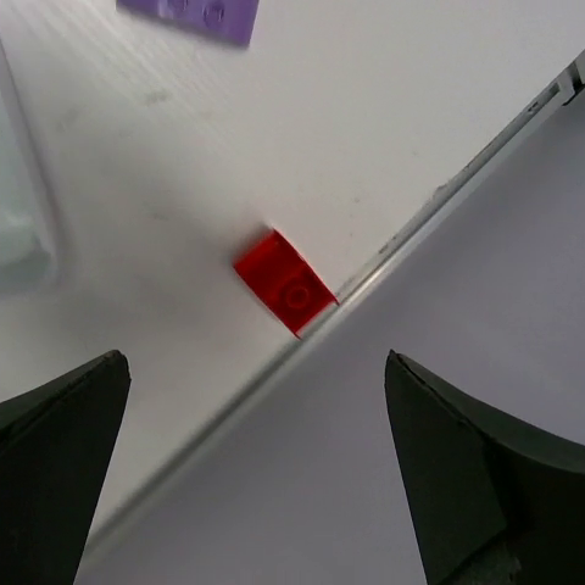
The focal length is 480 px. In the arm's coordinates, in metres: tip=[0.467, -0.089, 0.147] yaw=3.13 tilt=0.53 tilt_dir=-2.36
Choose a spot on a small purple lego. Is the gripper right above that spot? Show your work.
Small purple lego: at (227, 18)
Going straight down, the gripper lands at: (168, 213)
Error right in the picture ~ 0.037 m
Error up in the picture ~ 0.092 m
Picture right, in the arm's axes = (cos(yaw), sin(yaw)) = (cos(3.13), sin(3.13)) = (-1.000, 0.012)
Picture up, in the arm's axes = (-sin(yaw), cos(yaw)) = (-0.012, -1.000)
Move = error right * picture right + error up * picture up = 0.037 * (-1.000, 0.012) + 0.092 * (-0.012, -1.000) = (-0.038, -0.092) m
New position = tip + move = (0.467, -0.089) + (-0.038, -0.092) = (0.429, -0.181) m
Distance to move = sqrt((-0.038)**2 + (-0.092)**2) = 0.100 m
Lined up (within 0.02 m)? 0.100 >= 0.02, so no
